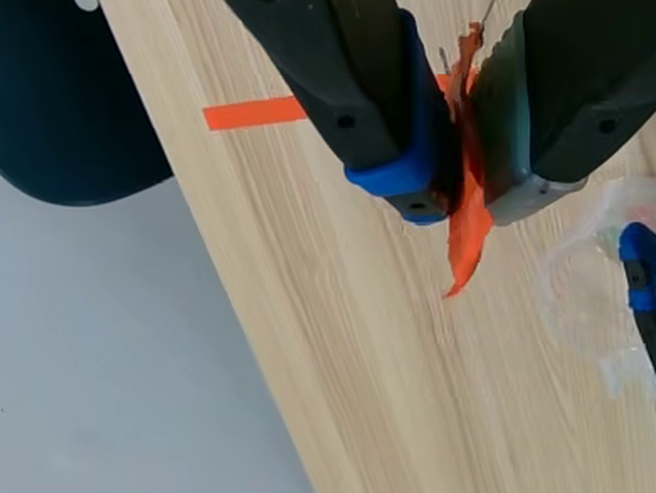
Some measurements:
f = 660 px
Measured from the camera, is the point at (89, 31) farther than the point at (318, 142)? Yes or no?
Yes.

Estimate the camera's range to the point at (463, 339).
20.6 inches.

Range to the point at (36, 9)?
22.0 inches.

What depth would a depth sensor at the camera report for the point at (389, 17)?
3.8 inches.

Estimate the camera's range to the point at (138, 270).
43.4 inches.

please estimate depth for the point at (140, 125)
24.5 inches.

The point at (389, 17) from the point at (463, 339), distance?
17.8 inches.

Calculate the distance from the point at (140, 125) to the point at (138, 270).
20.5 inches.

